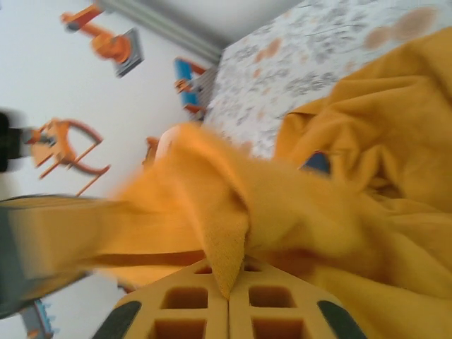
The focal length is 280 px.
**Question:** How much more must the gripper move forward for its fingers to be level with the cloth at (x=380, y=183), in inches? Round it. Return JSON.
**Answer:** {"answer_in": 6}

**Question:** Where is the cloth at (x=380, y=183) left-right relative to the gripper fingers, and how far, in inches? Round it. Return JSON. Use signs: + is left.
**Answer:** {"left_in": -6}

